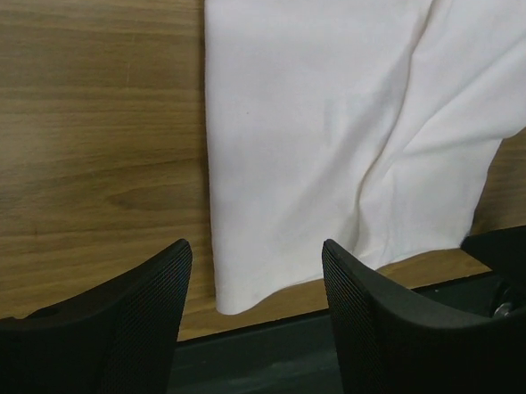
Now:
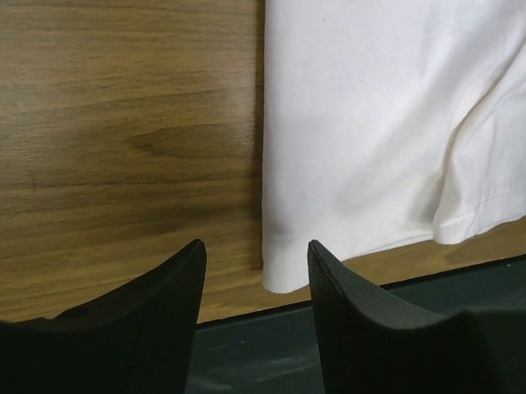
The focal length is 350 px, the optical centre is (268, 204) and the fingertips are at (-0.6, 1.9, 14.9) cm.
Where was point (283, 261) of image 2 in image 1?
[232, 288]
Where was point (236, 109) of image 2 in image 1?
[188, 173]
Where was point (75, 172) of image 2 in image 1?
[67, 222]
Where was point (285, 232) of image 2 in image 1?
[232, 264]
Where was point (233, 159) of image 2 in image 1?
[187, 209]
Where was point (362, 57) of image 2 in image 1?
[280, 135]
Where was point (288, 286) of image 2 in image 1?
[236, 309]
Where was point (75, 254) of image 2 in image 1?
[63, 285]
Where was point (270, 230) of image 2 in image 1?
[220, 262]
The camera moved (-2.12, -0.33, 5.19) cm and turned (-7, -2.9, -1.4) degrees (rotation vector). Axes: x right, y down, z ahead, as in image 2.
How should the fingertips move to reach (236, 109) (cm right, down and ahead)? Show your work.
In image 1: (188, 173)
Lens distortion: small
Corrected for the turn = (188, 173) rotated by (7, 2.9, 1.4) degrees = (206, 128)
Shift in x = 206 - 236 = -30 px
Pixels from centre = 206 - 268 = -62 px
Depth = (focal length × move right - pixels from centre × move ahead) / shift = (350 × (-2.12) - (-62) × 5.19) / (-30) = (-742 - (-321.78)) / (-30) = -420.22 / (-30) = 14.0 cm
Right of the camera = (x - centre x) × depth / focal length = (236 - 268) × 14.0 / 350 = -1.3 cm
Down from the camera = (y - centre y) × depth / focal length = (109 - 204) × 14.0 / 350 = -3.8 cm
From the fingertips = (right, down, depth) - fingertips = (-1.3, -3.8, 14.0) - (-0.6, 1.9, 14.9) = (-0.7, -5.7, -0.9) cm
Is that point where the fingertips would close? no
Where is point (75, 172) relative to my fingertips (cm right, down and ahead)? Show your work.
In image 1: (67, 222)
Lens distortion: small, but the parallax is too slight for a reliable depth
Depth by eye ≈ 13.2 cm
Right of the camera = (x - centre x) × depth / focal length = (75 - 268) × 13.2 / 350 = -7.3 cm
Down from the camera = (y - centre y) × depth / focal length = (172 - 204) × 13.2 / 350 = -1.2 cm
From the fingertips = (right, down, depth) - fingertips = (-7.3, -1.2, 13.2) - (-0.6, 1.9, 14.9) = (-6.7, -3.1, -1.7) cm
Is that point where the fingertips would close? no
